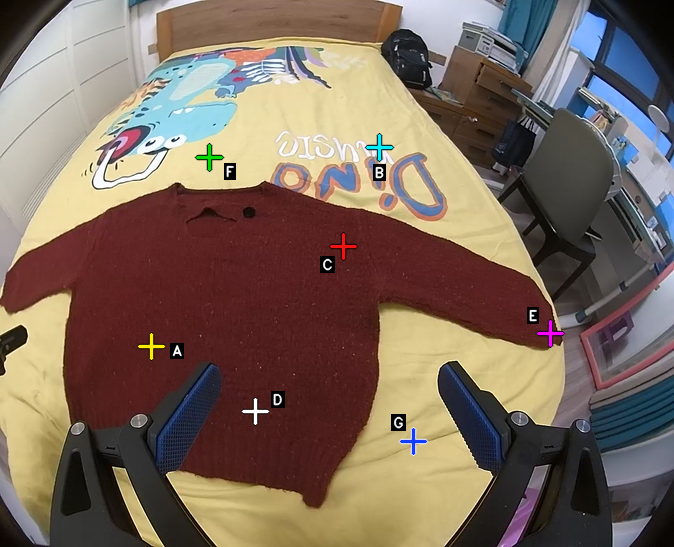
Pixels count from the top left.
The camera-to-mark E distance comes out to 36.7 cm.
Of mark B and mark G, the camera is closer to mark G.
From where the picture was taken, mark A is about 28.1 cm away.
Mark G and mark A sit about 36.6 cm from each other.
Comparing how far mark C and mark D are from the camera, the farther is mark C.
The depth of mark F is 48.1 cm.
